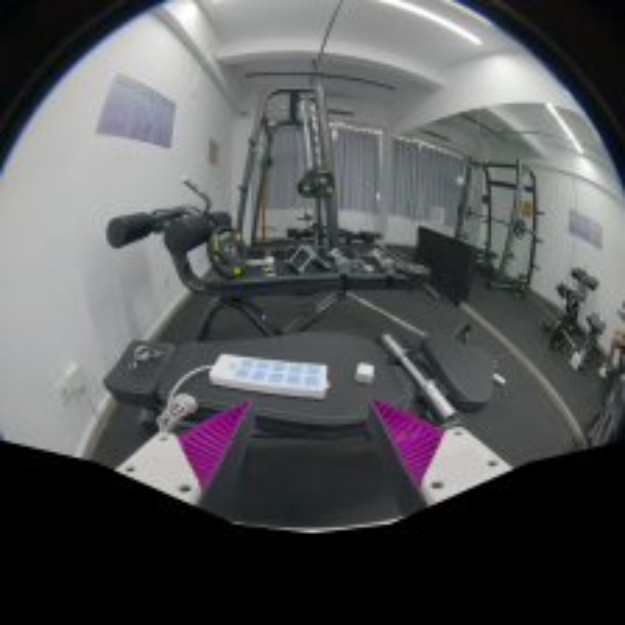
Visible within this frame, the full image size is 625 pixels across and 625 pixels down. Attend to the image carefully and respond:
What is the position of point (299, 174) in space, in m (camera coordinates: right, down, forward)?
(-0.240, -2.557, 4.042)

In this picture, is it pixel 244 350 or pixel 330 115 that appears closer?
pixel 244 350

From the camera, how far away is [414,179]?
4201mm

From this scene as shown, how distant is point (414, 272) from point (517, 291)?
10.253ft

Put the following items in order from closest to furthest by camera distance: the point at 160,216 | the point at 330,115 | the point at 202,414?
the point at 202,414 < the point at 160,216 < the point at 330,115

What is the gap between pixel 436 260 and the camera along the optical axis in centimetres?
271.0

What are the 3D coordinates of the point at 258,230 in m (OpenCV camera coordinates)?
(-1.050, -1.562, 4.433)

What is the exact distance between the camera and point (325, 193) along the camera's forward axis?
7.248ft

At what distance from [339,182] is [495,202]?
3364 mm

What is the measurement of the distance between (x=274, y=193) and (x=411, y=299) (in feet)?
10.633

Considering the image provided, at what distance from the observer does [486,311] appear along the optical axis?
2259 millimetres

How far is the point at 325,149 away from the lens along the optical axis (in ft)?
6.639

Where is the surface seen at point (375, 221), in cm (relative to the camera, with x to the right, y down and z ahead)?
(127.2, -182.8, 463.6)

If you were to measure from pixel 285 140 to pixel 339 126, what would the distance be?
42.54 inches

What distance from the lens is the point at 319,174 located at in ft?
6.708

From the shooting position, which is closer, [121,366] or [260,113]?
[121,366]

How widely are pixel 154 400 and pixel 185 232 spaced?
0.596 meters

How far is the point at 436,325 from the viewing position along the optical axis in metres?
1.974

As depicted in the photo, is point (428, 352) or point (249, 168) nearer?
point (428, 352)

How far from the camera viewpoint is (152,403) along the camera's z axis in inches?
21.25

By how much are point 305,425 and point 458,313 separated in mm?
2285

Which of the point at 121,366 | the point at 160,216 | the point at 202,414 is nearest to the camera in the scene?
the point at 202,414

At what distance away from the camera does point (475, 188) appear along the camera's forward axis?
365.0 cm
